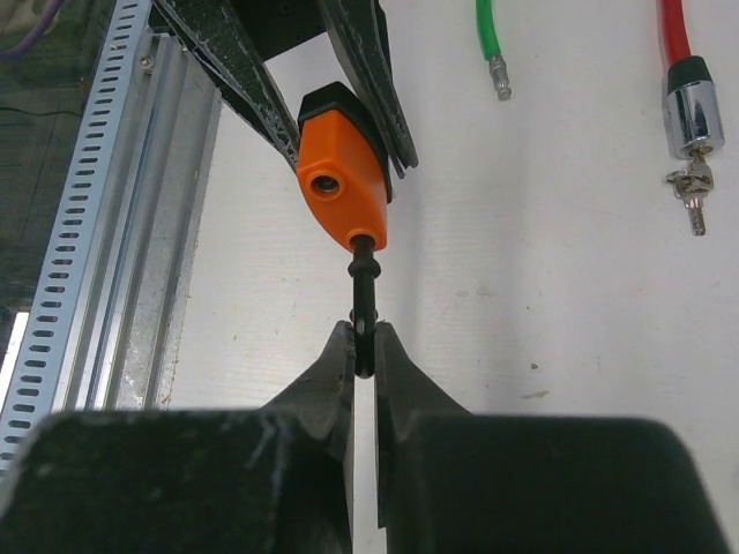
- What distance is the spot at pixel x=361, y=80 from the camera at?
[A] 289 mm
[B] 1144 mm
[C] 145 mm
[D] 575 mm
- [C] 145 mm
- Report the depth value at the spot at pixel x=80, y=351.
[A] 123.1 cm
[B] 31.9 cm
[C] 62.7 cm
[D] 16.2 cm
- [B] 31.9 cm
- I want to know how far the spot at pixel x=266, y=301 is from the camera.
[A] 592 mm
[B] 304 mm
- [B] 304 mm
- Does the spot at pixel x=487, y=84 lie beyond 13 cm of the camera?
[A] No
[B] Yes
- [B] Yes
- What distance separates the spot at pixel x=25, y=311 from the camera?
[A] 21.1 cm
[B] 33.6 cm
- [B] 33.6 cm
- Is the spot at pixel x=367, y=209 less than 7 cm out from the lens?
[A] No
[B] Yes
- [A] No
